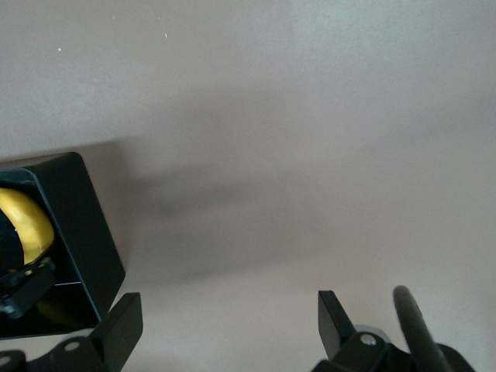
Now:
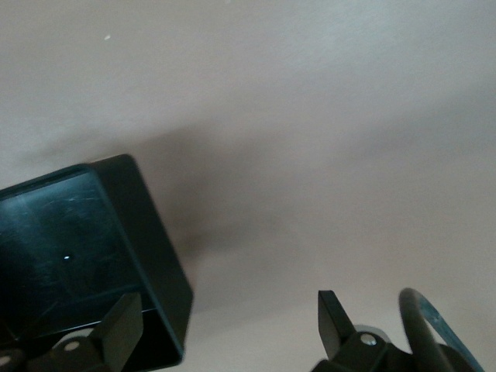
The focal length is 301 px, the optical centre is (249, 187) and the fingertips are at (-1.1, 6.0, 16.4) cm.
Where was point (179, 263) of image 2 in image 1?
[115, 247]
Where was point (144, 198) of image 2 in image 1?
[85, 191]
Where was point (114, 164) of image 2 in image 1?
[58, 164]
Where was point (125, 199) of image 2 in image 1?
[64, 195]
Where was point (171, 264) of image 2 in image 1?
[107, 250]
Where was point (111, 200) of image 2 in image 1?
[48, 199]
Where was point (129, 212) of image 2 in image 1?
[66, 206]
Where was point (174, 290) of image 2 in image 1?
[105, 269]
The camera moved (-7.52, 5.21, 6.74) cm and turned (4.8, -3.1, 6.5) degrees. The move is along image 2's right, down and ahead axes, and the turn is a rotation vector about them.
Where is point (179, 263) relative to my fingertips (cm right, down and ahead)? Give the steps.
Same point in image 1: (115, 247)
Lens distortion: small
Without the rotation = (115, 247) rotated by (-4.8, 3.1, -6.5) degrees = (140, 286)
Parallax in x = 140 - 179 = -39 px
Pixels from centre = 140 - 249 = -109 px
Depth = (focal length * move right - pixels from centre * move ahead) / parallax = (301 * (-7.52) - (-109) * 6.74) / (-39) = (-2263.52 - (-734.66)) / (-39) = -1528.86 / (-39) = 39.2 cm
Right of the camera = (x - centre x) * depth / focal length = (179 - 249) * 39.2 / 301 = -9.1 cm
Down from the camera = (y - centre y) * depth / focal length = (263 - 187) * 39.2 / 301 = 9.9 cm
From the fingertips = (right, down, depth) - fingertips = (-9.1, 9.9, 39.2) - (-1.1, 6.0, 16.4) = (-8.0, 3.9, 22.8) cm
Between the fingers? no
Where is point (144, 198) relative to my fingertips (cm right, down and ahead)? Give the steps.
Same point in image 1: (85, 191)
Lens distortion: small
Without the rotation = (85, 191) rotated by (-4.8, 3.1, -6.5) degrees = (107, 233)
Parallax in x = 107 - 144 = -37 px
Pixels from centre = 107 - 249 = -142 px
Depth = (focal length * move right - pixels from centre * move ahead) / parallax = (301 * (-7.52) - (-142) * 6.74) / (-37) = (-2263.52 - (-957.08)) / (-37) = -1306.44 / (-37) = 35.3 cm
Right of the camera = (x - centre x) * depth / focal length = (144 - 249) * 35.3 / 301 = -12.3 cm
Down from the camera = (y - centre y) * depth / focal length = (198 - 187) * 35.3 / 301 = 1.3 cm
From the fingertips = (right, down, depth) - fingertips = (-12.3, 1.3, 35.3) - (-1.1, 6.0, 16.4) = (-11.2, -4.7, 18.9) cm
Between the fingers? no
